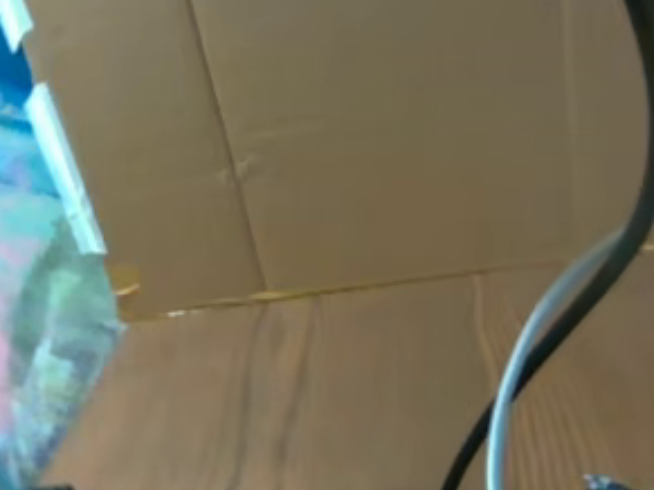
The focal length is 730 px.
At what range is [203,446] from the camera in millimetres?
702

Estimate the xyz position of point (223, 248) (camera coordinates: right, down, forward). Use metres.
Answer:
(-0.136, 0.005, 0.942)

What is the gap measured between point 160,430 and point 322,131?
38.8 cm

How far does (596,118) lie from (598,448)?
38.8 cm

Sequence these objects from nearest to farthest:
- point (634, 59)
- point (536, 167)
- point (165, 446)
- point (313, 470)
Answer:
point (313, 470)
point (165, 446)
point (634, 59)
point (536, 167)

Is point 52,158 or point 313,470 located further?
point 52,158

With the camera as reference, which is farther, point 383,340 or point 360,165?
point 360,165

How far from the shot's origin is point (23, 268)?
0.98 metres

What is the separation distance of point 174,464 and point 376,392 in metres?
0.21

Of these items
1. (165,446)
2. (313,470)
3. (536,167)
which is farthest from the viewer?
(536,167)

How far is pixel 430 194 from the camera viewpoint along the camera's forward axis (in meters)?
0.89

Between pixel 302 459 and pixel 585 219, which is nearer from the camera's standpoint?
pixel 302 459

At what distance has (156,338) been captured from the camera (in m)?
0.93

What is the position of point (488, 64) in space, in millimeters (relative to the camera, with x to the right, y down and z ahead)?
(170, -193, 826)

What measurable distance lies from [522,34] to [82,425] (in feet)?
2.08

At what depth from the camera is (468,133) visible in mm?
859

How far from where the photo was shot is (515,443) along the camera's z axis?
629 mm

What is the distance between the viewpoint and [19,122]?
891 mm

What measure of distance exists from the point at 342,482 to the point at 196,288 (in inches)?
16.61

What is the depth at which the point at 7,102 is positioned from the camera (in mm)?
883

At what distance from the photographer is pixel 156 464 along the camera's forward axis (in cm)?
68.9

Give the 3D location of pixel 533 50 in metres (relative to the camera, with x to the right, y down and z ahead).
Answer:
(0.214, -0.203, 0.816)

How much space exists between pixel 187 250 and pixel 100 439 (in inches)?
11.52
